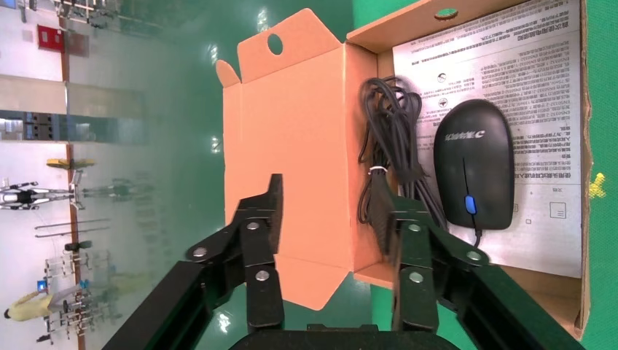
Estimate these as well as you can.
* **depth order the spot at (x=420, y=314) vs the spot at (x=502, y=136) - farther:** spot at (x=502, y=136)
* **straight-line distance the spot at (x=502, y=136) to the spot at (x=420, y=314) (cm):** 19.1
